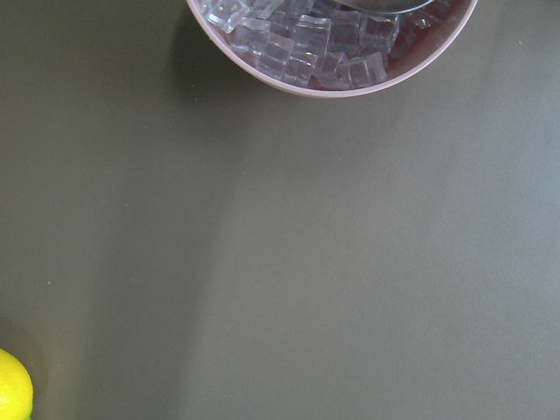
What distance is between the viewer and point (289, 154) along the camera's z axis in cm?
34.6

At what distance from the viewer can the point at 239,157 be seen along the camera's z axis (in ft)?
1.13

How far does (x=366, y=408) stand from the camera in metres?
0.36

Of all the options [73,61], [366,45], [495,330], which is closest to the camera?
[366,45]

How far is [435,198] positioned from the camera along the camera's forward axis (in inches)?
13.84

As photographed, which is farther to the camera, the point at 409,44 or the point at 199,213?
the point at 199,213

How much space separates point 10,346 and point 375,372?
0.32 meters

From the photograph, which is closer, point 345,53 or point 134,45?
point 345,53

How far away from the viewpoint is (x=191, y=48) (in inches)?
13.34

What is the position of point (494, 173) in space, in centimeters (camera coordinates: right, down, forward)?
(18.6, -3.1, 35.2)

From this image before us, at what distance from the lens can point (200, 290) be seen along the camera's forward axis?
349 mm

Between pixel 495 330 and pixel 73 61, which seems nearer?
pixel 73 61

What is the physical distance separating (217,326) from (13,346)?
6.93 inches

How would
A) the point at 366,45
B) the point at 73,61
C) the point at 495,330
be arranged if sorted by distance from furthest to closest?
the point at 495,330 → the point at 73,61 → the point at 366,45

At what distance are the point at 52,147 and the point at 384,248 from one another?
295 mm

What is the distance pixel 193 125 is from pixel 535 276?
0.33m

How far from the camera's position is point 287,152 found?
34.6cm

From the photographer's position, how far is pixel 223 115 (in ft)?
1.12

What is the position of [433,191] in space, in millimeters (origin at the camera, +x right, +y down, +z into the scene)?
(132, -15, 351)

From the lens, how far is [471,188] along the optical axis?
352 millimetres

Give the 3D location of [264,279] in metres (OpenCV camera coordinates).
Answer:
(-0.014, 0.061, 0.351)

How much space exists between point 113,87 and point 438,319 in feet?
1.13

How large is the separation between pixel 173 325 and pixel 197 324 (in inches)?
0.80
